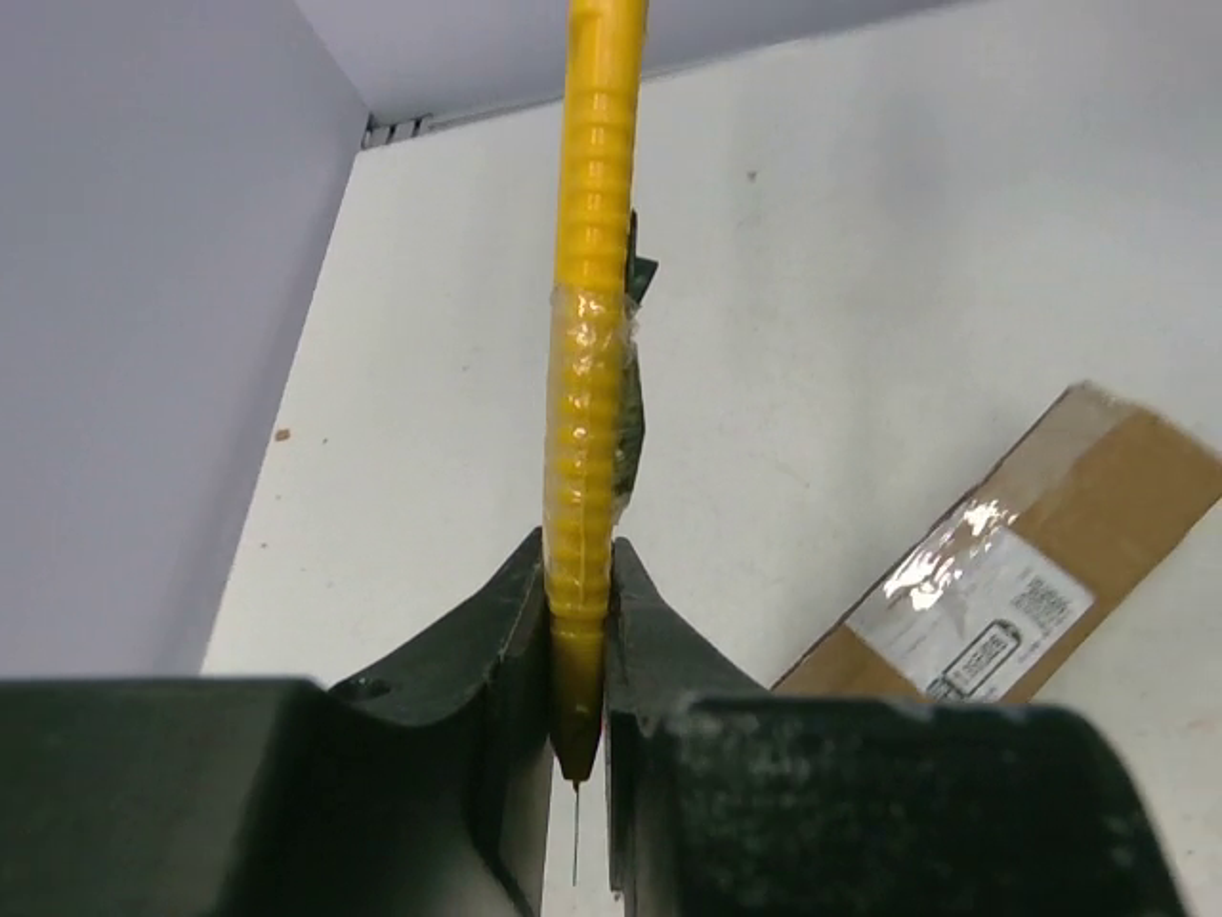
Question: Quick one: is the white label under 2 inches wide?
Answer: no

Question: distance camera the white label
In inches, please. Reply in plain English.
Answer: The depth at the white label is 12.0 inches.

